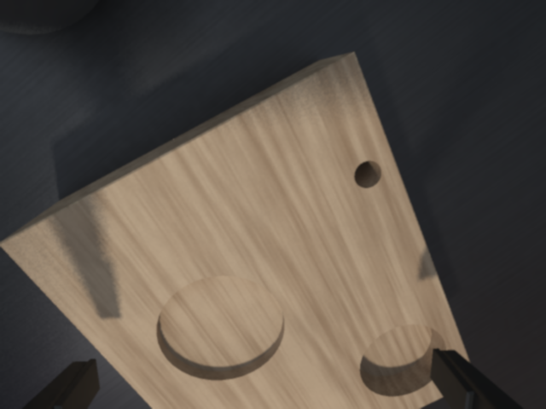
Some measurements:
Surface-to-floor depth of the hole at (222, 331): 0.2 in
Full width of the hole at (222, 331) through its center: 1.8 in
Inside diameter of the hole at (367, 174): 0.4 in
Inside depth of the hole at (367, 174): 0.7 in
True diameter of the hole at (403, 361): 1.5 in
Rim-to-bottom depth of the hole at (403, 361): 0.4 in
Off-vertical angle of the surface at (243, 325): 90 degrees
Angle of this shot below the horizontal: 69 degrees
